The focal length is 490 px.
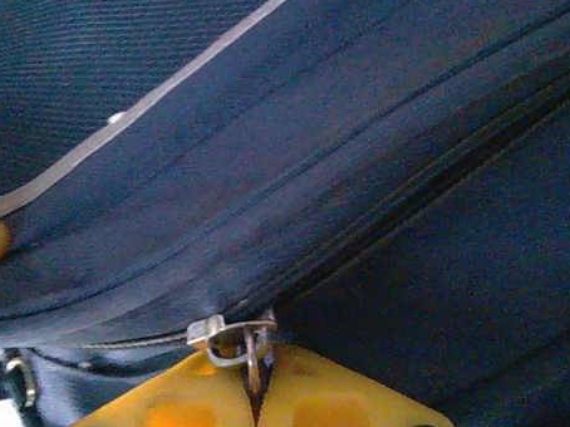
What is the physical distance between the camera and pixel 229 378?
7.9cm

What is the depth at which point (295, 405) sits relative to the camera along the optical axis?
0.071 m

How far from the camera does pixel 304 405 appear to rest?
2.84 inches

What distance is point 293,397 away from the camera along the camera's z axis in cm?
7.3

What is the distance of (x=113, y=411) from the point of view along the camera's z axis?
0.068 m

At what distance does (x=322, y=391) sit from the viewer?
75 millimetres
